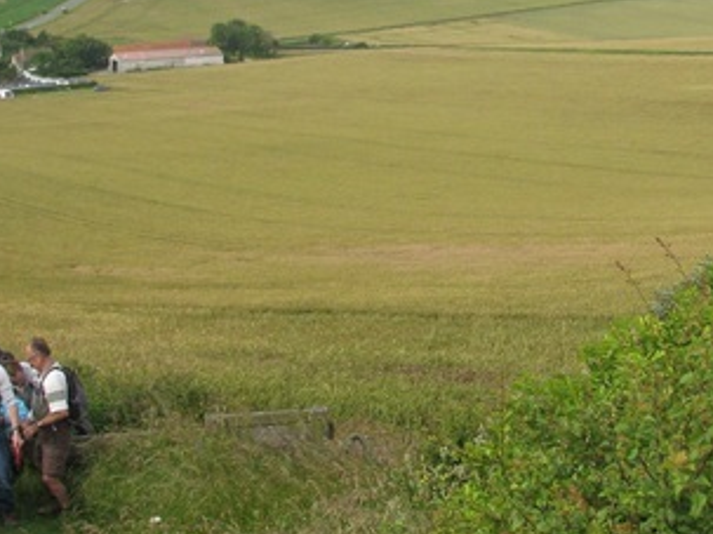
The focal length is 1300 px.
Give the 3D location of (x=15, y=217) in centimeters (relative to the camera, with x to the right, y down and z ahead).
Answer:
(-887, -132, 3464)

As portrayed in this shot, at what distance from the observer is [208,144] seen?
4547 cm

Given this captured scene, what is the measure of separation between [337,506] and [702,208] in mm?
24675

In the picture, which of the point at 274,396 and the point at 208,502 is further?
the point at 274,396

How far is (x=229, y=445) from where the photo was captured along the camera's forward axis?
9702mm

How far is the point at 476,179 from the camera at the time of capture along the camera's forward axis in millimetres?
37263

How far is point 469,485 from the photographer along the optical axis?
5626 mm

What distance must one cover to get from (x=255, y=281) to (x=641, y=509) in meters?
21.4

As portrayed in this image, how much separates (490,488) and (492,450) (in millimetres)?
204

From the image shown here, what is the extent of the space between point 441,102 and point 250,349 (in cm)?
3678

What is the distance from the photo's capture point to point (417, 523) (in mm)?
7058

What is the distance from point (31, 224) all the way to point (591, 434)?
30.3m

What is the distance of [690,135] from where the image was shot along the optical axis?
138 feet

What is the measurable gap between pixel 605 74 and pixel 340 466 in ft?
158

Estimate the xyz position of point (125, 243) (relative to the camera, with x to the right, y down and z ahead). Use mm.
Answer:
(-5380, -574, 30968)

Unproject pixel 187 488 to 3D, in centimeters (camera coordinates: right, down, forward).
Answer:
(-112, 147, 894)

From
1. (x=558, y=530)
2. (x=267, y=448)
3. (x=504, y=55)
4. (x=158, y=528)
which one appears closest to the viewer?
(x=558, y=530)

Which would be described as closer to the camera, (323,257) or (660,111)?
(323,257)

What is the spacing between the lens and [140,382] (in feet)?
39.4

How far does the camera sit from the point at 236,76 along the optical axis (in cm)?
6435

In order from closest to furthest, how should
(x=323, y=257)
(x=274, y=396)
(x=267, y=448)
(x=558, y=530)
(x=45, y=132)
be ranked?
(x=558, y=530) → (x=267, y=448) → (x=274, y=396) → (x=323, y=257) → (x=45, y=132)

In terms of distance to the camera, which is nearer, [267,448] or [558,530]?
[558,530]

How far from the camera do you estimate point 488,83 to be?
5559 centimetres
